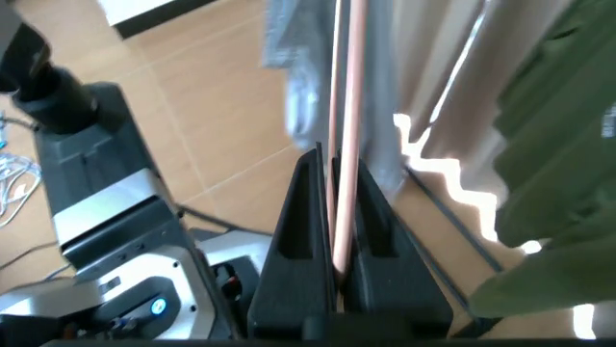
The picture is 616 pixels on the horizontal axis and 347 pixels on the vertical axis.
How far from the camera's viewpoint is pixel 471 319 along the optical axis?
3.203 feet

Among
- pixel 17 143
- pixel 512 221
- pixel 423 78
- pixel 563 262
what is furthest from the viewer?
pixel 17 143

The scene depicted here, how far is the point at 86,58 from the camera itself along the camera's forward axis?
1652 millimetres

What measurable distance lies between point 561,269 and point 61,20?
251.3 centimetres

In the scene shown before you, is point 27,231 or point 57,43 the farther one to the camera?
point 57,43

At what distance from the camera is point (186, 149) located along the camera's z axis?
134.0cm

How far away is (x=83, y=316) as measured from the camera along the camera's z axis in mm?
351

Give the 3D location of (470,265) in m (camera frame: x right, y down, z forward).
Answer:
(0.556, 0.301, 1.047)

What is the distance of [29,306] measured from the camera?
32.6 cm

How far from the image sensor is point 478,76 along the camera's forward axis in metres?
0.812

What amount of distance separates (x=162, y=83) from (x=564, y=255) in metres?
1.636

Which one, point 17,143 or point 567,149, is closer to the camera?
point 567,149

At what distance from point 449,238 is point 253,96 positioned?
1.020m

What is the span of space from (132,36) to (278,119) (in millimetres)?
1032

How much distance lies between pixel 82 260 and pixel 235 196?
32.22 inches

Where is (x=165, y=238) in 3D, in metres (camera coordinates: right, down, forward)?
(-0.192, 0.085, 0.423)

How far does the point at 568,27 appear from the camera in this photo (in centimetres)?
51.9

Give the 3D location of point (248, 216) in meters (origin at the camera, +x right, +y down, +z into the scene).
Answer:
(-0.217, 0.152, 1.185)

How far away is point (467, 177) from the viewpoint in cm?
111.1

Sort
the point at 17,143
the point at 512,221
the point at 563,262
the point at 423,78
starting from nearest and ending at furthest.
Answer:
the point at 563,262 → the point at 512,221 → the point at 423,78 → the point at 17,143

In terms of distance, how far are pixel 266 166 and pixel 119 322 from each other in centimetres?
94.5

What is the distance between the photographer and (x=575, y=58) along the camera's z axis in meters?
0.501

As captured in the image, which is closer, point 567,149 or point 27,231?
point 567,149
